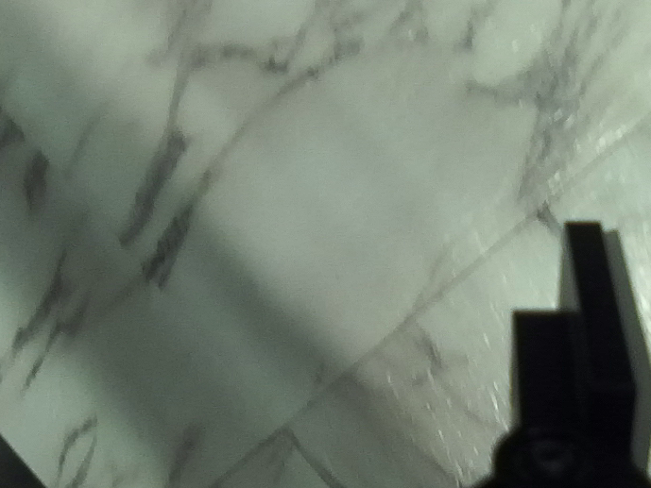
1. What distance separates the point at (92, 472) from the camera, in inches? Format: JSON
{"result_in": 22.2}
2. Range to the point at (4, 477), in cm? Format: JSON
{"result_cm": 60.7}
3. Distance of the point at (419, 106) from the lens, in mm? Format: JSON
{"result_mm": 407}
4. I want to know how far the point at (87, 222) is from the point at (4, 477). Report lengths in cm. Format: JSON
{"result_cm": 18.5}
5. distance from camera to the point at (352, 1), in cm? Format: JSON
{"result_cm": 40.8}
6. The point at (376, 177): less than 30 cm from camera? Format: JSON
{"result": false}
